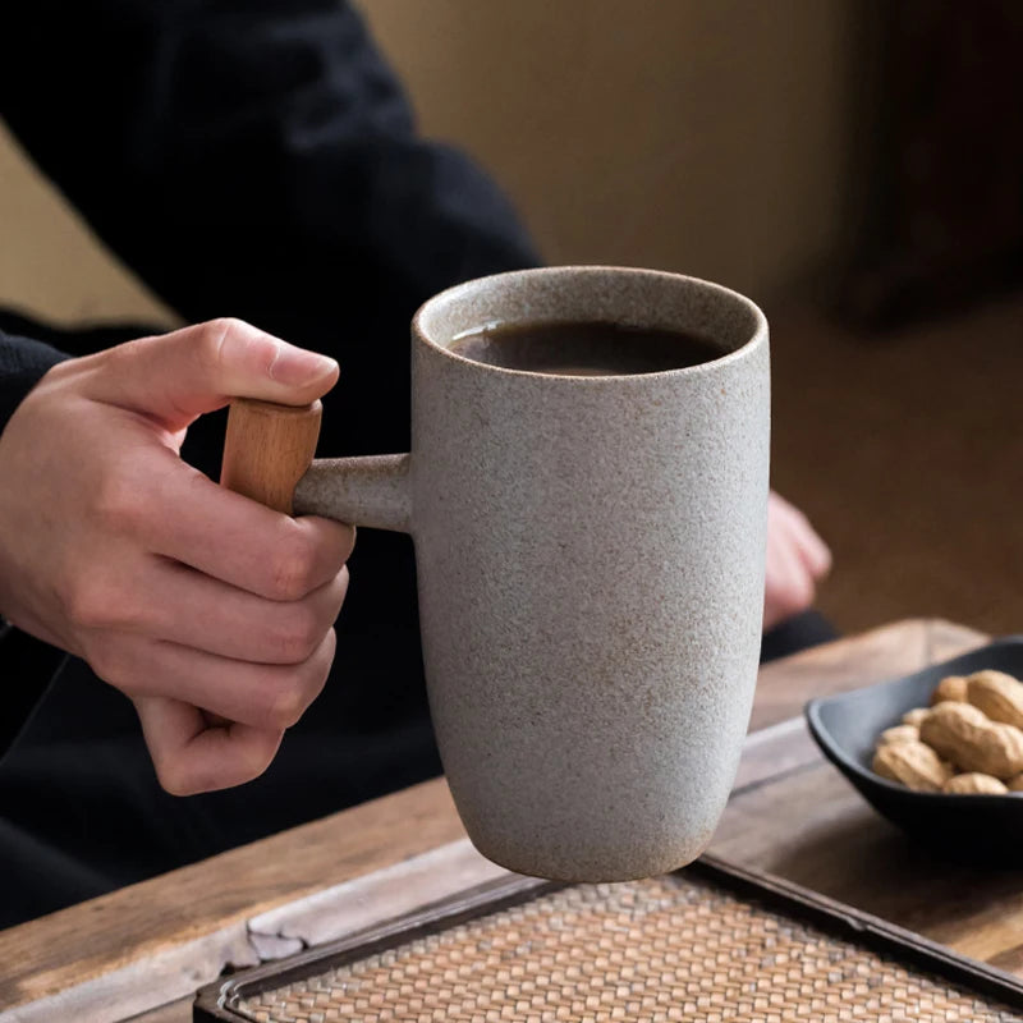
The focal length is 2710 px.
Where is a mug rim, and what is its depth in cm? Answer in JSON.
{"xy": [593, 269], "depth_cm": 70.2}
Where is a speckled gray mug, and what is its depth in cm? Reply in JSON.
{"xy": [582, 569], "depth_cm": 65.5}
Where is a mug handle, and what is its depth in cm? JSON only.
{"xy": [304, 480], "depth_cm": 69.5}
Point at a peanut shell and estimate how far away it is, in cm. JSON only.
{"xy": [912, 766], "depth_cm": 83.0}
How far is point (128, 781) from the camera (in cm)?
93.2
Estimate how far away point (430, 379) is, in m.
0.66
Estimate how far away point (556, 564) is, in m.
0.66
